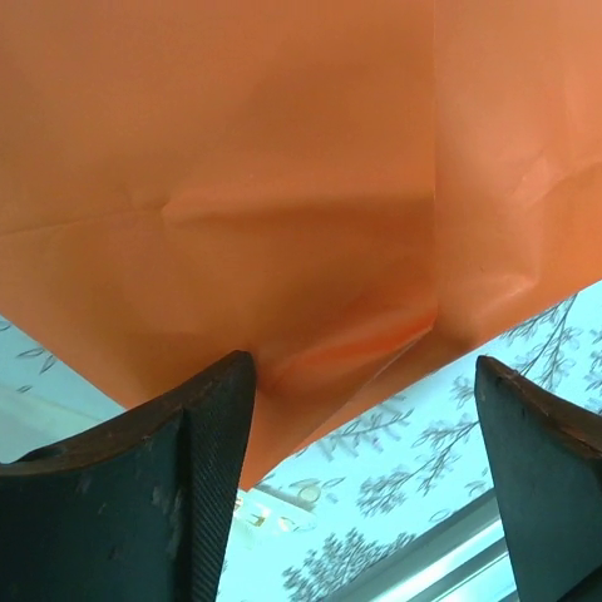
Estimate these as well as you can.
Q: Relative to the gripper, how far over to the left or right is the orange paper @ (343, 191)? I need it in cm.
A: 0.6 cm to the left
Q: Advance the TCP 4.4 cm along its approach direction: would it remain short of the orange paper @ (343, 191)? Yes or no?
A: no
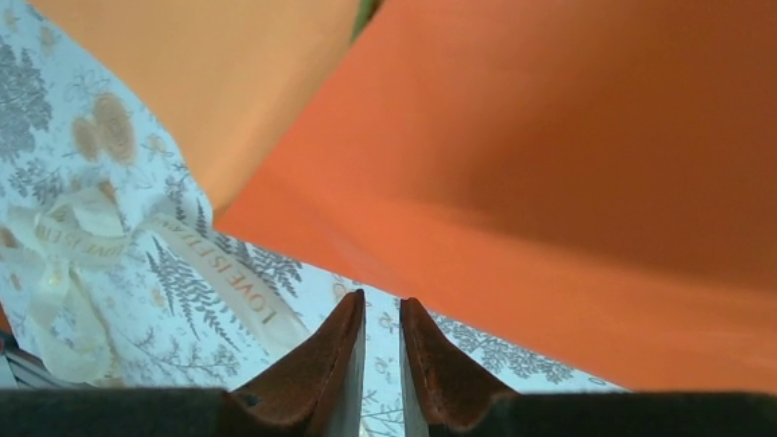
Q: Relative to the gripper, how far over to the left or right is the printed ribbon @ (75, 235)? I need it in cm.
A: 21.5 cm to the left
Q: Advance the TCP 20 cm along its approach direction: would it remain short of the printed ribbon @ (75, 235)? Yes or no?
A: no
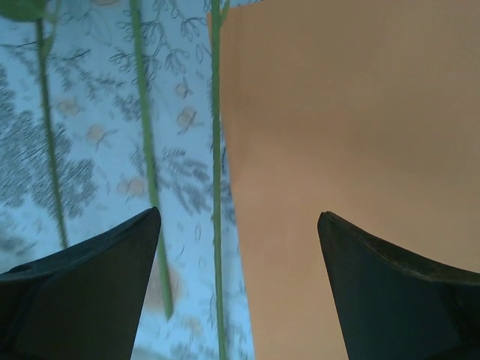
Q: Relative to the gripper, how far over to the left or right is the paper @ (350, 104)? I need it in cm.
A: 7.0 cm to the right
Q: Advance the TCP 10 cm along its approach direction: would it remain short of the thin green stem @ (148, 150)? Yes or no?
A: no
